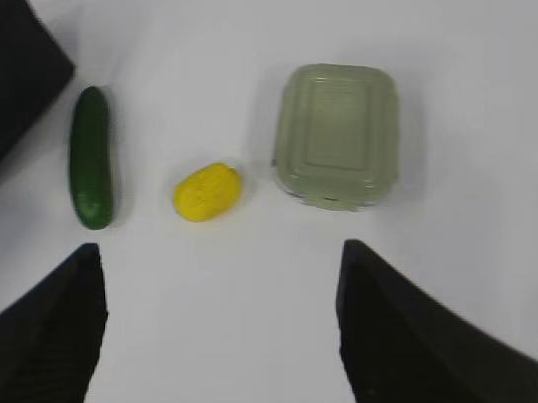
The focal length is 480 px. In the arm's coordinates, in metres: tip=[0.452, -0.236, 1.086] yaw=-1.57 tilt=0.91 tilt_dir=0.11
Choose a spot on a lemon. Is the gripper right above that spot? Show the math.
Lemon: at (208, 192)
Spot straight below the gripper: (267, 377)
Gap right in the image ≈ -0.043 m
Gap up in the image ≈ 0.154 m
Image right, in the arm's axes = (cos(yaw), sin(yaw)) = (cos(-1.57), sin(-1.57)) = (0.001, -1.000)
Image up, in the arm's axes = (-sin(yaw), cos(yaw)) = (1.000, 0.001)
Move = gap right · image right + gap up · image up = -0.043 · (0.001, -1.000) + 0.154 · (1.000, 0.001) = (0.154, 0.043) m
New position = tip + move = (0.452, -0.236) + (0.154, 0.043) = (0.606, -0.193) m
Length of the move = √(0.154² + 0.043²) = 0.160 m
Lined up (within 0.02 m)? 0.160 ≥ 0.02, so no
